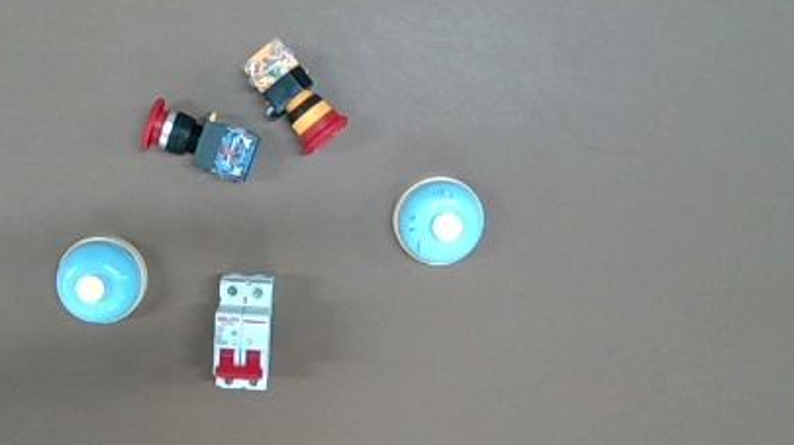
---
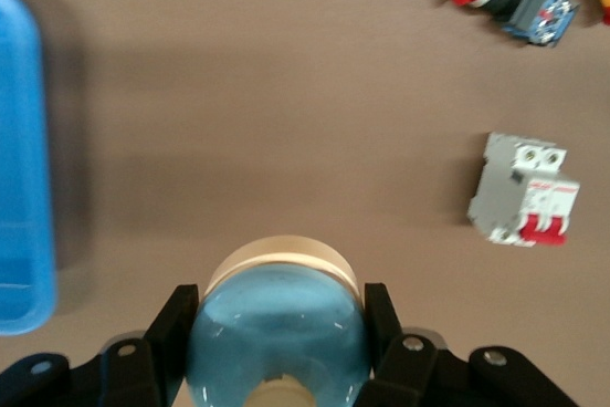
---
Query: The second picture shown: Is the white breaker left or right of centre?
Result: right
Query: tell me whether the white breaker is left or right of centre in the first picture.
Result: left
